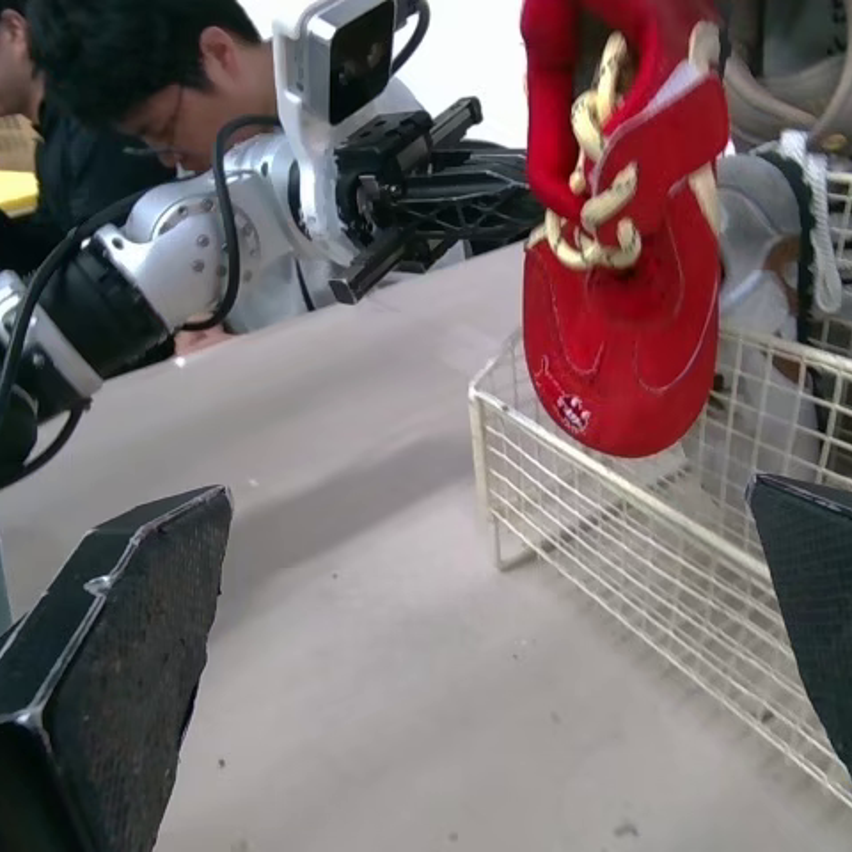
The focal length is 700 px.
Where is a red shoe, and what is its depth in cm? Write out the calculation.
Pixel: (625, 261)
Edges: (538, 229), (717, 228)
Size in pixels = sqrt((717 - 538)**2 + (229 - 228)**2) = 179 px
True size ~ 5.6 cm
Depth = focal length * true size / size in pixels = 700 * 5.6 / 179 = 21.9 cm
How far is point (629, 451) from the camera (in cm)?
24.6
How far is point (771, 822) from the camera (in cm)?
23.7
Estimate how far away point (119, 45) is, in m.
0.742
